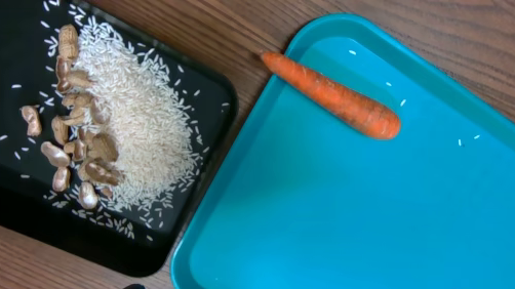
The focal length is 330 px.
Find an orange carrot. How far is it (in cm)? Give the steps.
Pixel: (363, 113)
Opposite edges: (267, 66), (398, 131)
Span in pixels = sqrt((398 - 267)^2 + (131 - 66)^2) = 146 px
Actual span ≈ 12.0 cm
Depth = focal length * actual span / span in pixels = 330 * 12.0 / 146 = 27.1 cm
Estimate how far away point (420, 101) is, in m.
0.299
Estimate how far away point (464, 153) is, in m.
0.316
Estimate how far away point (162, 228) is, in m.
0.310
